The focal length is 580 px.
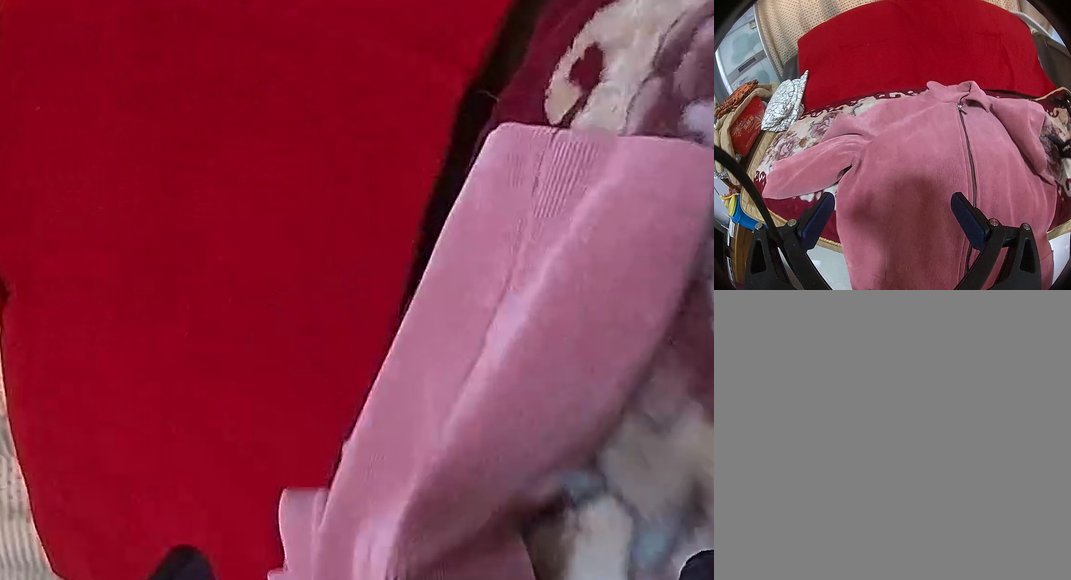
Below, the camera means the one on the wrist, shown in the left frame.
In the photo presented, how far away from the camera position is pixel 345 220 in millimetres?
424

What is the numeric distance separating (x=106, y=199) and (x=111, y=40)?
157 millimetres

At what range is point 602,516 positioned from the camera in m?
0.181

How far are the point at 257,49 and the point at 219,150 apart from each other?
9.0 centimetres

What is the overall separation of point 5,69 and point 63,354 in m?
0.355

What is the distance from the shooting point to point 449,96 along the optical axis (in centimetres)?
35.4

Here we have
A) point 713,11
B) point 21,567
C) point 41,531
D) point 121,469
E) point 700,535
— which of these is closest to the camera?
point 700,535

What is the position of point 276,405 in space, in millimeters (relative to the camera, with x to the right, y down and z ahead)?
(-76, 107, 530)

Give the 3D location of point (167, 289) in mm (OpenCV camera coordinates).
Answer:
(-186, -5, 541)

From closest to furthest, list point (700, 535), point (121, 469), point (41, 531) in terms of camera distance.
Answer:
point (700, 535) < point (121, 469) < point (41, 531)

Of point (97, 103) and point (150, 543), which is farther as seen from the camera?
point (150, 543)

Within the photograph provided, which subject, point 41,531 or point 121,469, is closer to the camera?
point 121,469

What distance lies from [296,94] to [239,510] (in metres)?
0.455

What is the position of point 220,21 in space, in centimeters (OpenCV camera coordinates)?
(-11.2, -21.4, 41.3)

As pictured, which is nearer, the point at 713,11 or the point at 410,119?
the point at 713,11

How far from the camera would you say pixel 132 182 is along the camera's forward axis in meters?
0.509

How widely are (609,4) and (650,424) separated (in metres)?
0.215

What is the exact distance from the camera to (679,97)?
19.1cm

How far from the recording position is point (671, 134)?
19.2cm

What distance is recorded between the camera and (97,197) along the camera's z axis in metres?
0.534

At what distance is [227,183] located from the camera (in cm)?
46.3

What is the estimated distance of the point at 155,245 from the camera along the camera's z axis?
527 mm

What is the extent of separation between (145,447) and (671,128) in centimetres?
65.1
